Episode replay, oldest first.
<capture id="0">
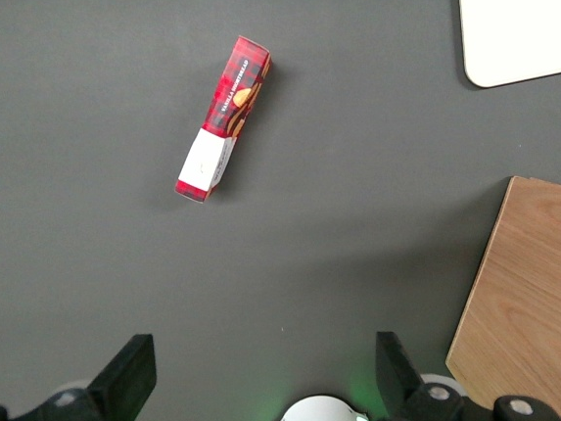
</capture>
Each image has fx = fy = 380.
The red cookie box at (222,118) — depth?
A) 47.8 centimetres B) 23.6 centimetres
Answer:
A) 47.8 centimetres
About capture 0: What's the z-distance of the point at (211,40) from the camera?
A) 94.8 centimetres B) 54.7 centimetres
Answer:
B) 54.7 centimetres
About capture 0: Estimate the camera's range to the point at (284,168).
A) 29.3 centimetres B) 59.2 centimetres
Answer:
B) 59.2 centimetres
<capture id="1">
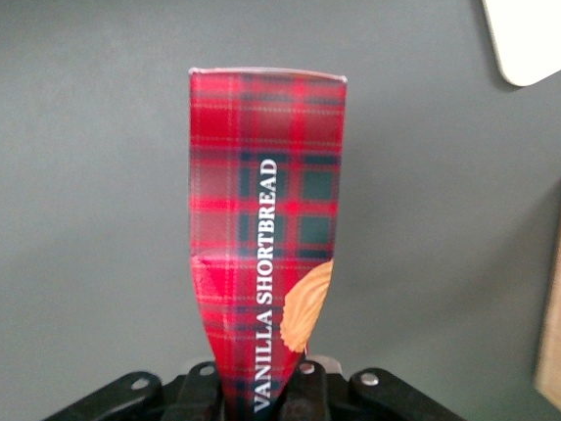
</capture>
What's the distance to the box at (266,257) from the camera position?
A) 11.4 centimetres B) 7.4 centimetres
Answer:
A) 11.4 centimetres
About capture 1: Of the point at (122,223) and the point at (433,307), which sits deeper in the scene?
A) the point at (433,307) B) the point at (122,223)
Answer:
A) the point at (433,307)
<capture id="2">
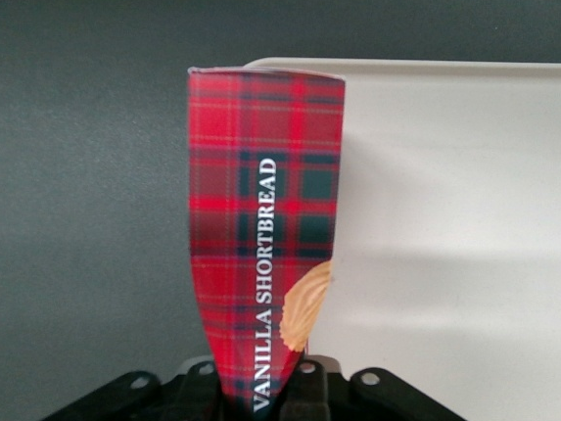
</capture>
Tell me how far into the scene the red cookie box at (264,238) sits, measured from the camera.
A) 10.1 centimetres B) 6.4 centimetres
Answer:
A) 10.1 centimetres
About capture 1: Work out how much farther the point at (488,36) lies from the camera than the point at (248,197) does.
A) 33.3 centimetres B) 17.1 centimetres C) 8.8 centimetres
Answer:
A) 33.3 centimetres
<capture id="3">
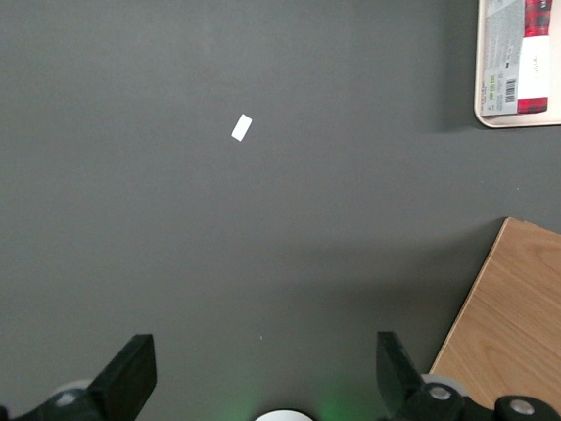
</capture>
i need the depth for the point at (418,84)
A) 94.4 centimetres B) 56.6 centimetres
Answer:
B) 56.6 centimetres
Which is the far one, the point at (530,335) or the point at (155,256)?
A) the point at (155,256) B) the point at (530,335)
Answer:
A) the point at (155,256)
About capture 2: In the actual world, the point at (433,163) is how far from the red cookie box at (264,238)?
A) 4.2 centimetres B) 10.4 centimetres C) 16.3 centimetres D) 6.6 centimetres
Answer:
C) 16.3 centimetres
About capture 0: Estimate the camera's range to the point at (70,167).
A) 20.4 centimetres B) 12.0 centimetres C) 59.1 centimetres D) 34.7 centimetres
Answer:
C) 59.1 centimetres
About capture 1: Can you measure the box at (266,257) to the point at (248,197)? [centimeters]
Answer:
1.9 centimetres.
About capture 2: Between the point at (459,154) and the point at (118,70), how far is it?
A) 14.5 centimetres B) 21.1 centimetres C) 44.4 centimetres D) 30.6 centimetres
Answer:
B) 21.1 centimetres
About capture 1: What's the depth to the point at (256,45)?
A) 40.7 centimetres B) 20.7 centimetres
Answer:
A) 40.7 centimetres
